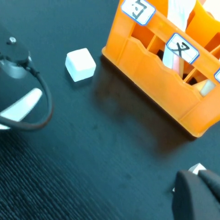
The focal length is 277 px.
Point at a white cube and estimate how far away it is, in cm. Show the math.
Location: (80, 64)
Edge pixels: (74, 51), (86, 78)
Span in pixels = sqrt((86 - 74)^2 + (78 - 51)^2) = 30 px
Actual span ≈ 4.5 cm
Depth = focal length * actual span / span in pixels = 277 * 4.5 / 30 = 41.5 cm
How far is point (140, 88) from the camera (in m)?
0.43
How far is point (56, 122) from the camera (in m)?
0.39
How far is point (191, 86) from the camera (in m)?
0.36
